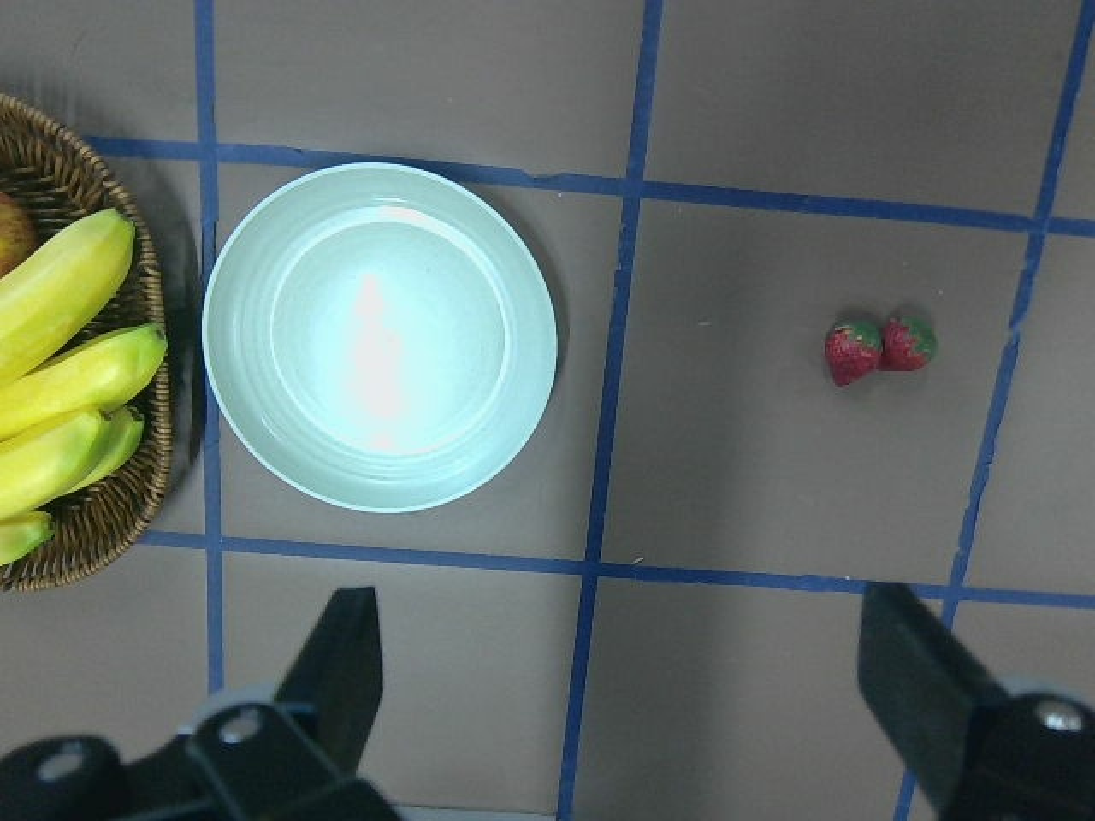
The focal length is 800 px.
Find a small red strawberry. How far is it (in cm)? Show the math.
Location: (852, 342)
Opposite edges: (826, 359), (881, 341)
Apparent size = sqrt((881 - 826)^2 + (359 - 341)^2) = 58 px
True size: about 3.2 cm
Depth = focal length * true size / apparent size = 800 * 3.2 / 58 = 44.1 cm
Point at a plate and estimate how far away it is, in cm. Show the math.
Location: (378, 317)
Opposite edges: (202, 337), (555, 337)
Apparent size = 555 - 202 = 353 px
True size: about 19.6 cm
Depth = focal length * true size / apparent size = 800 * 19.6 / 353 = 44.4 cm
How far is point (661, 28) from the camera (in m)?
0.433
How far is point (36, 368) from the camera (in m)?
0.411
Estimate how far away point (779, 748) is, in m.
0.551
